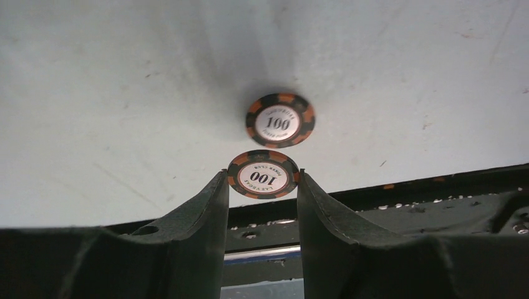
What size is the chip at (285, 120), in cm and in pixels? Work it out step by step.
Real size ~ 4.2 cm
Endpoints: (246, 120), (314, 120)
Apparent size = 314 - 246 = 68 px
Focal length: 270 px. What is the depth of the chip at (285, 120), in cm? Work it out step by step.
Distance = focal length * real size / apparent size = 270 * 4.2 / 68 = 16.7 cm
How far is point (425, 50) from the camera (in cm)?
14.4
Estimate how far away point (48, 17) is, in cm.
12.6
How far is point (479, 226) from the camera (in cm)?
25.9
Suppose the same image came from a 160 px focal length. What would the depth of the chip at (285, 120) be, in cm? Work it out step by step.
Distance = focal length * real size / apparent size = 160 * 4.2 / 68 = 9.9 cm
